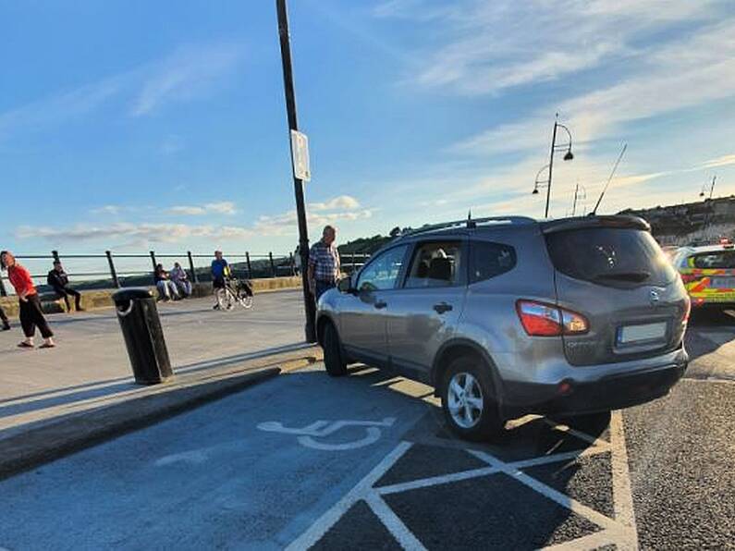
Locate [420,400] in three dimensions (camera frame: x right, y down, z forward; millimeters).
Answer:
(574, 1364, 5816)

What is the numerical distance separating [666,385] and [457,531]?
221 cm

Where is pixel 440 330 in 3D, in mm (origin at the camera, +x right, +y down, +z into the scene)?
(658, 495, 4812)

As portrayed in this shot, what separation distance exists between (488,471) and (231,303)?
14018 mm

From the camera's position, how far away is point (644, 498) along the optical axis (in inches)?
133

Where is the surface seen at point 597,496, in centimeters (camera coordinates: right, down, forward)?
(148, 142, 343)

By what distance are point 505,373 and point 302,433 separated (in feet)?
6.42

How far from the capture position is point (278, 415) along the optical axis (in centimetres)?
548

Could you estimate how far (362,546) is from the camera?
2.94 m

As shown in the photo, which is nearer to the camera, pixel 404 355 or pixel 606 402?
pixel 606 402

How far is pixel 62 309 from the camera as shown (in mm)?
14930

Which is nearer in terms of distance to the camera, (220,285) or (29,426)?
(29,426)

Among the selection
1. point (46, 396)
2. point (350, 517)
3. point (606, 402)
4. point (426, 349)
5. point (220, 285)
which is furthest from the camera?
point (220, 285)

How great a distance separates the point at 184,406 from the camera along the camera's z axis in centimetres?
568

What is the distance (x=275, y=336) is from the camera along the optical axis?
34.6 ft

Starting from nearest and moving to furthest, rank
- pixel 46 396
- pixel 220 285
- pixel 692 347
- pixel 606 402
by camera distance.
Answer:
1. pixel 606 402
2. pixel 46 396
3. pixel 692 347
4. pixel 220 285

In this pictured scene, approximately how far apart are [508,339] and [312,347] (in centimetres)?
528

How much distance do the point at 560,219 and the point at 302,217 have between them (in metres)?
5.44

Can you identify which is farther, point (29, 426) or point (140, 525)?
point (29, 426)

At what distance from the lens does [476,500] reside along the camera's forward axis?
344 centimetres

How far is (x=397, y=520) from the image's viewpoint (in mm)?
3211

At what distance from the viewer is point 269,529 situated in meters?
3.19

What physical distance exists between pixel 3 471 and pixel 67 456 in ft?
1.60
